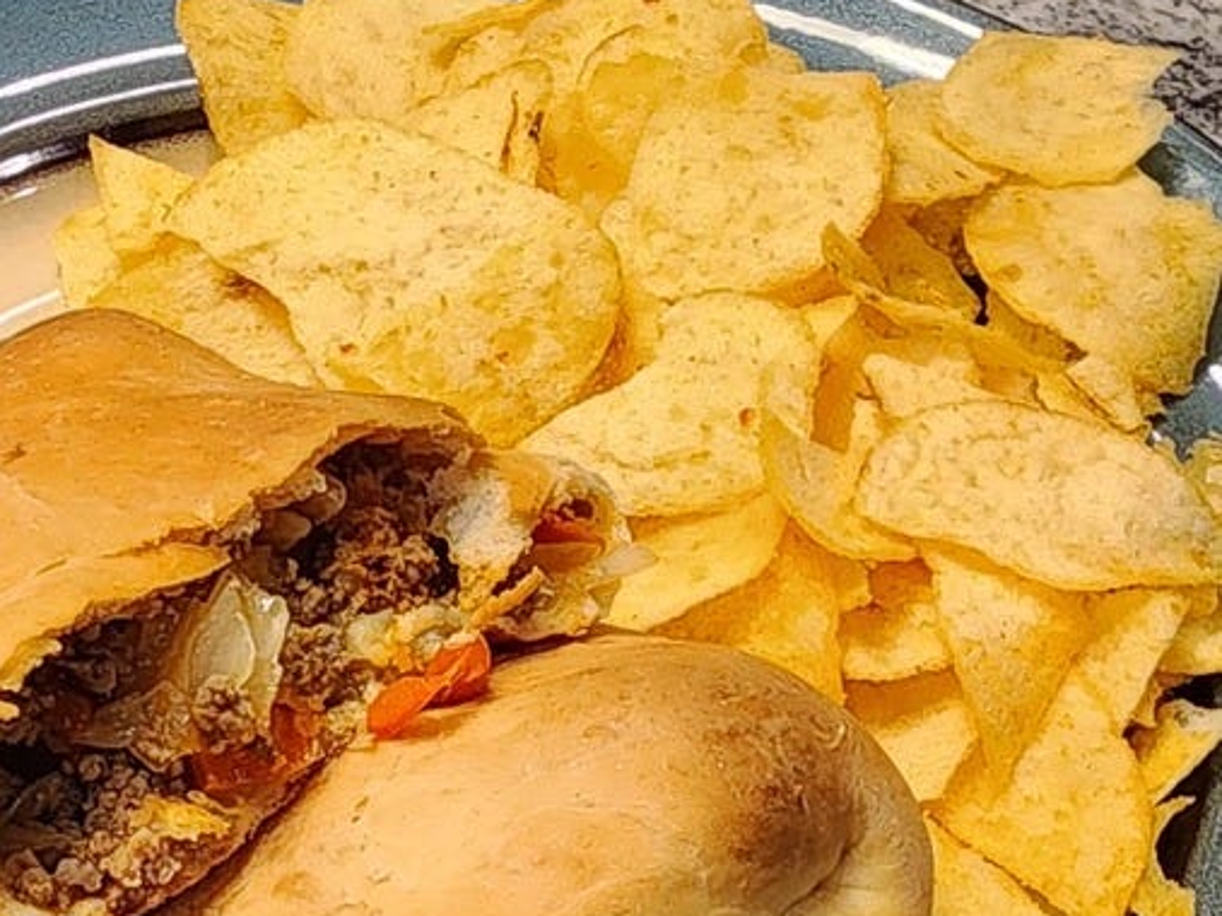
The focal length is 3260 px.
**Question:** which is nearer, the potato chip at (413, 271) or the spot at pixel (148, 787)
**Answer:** the spot at pixel (148, 787)

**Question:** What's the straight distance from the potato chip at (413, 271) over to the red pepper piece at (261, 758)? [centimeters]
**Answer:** about 10.6 cm

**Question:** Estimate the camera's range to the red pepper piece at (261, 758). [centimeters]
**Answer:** about 38.7 cm

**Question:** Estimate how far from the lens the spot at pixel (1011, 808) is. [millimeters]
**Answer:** about 437 mm

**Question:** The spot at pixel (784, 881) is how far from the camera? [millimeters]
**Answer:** about 378 mm

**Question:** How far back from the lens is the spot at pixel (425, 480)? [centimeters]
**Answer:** about 40.3 cm

